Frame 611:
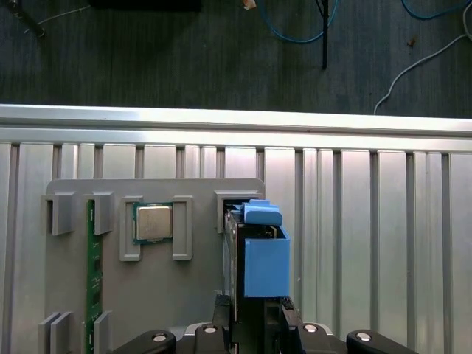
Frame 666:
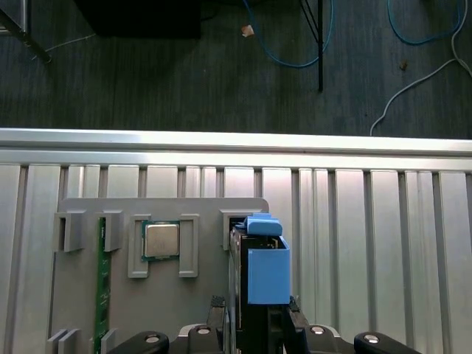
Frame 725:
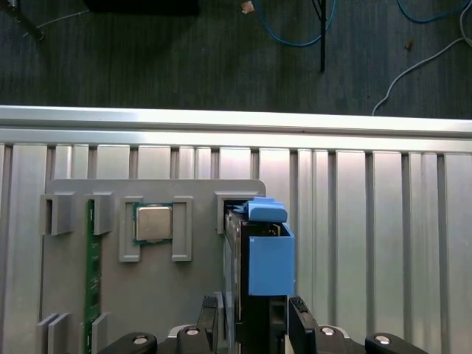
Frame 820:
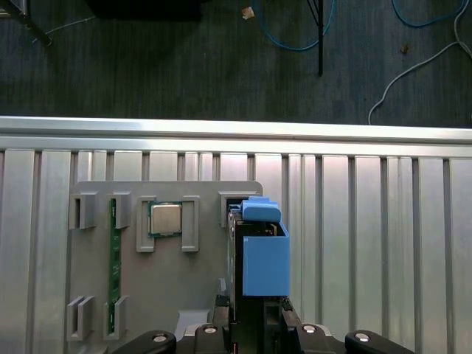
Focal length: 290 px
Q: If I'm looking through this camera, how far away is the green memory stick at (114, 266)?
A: around 295 millimetres
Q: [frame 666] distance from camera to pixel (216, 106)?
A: around 1119 millimetres
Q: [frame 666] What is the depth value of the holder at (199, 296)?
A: around 282 millimetres
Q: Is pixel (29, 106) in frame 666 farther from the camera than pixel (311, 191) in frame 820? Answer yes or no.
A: yes
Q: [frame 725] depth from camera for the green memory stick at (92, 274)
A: around 250 millimetres
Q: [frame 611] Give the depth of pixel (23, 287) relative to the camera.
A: around 267 millimetres
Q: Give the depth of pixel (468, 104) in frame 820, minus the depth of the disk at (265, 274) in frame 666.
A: 1089 millimetres
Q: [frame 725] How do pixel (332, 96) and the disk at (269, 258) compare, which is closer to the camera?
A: the disk at (269, 258)
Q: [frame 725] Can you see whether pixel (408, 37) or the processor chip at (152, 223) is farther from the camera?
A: pixel (408, 37)
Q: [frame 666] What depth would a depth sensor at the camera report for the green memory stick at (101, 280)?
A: around 259 millimetres
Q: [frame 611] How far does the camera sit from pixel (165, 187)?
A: around 275 millimetres
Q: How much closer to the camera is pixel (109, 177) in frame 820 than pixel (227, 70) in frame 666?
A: 818 millimetres
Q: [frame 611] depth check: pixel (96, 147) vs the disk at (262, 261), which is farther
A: pixel (96, 147)
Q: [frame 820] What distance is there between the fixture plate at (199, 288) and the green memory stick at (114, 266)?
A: around 92 millimetres
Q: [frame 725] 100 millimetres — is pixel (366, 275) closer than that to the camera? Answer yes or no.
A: no
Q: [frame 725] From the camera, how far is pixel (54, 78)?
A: around 1076 millimetres
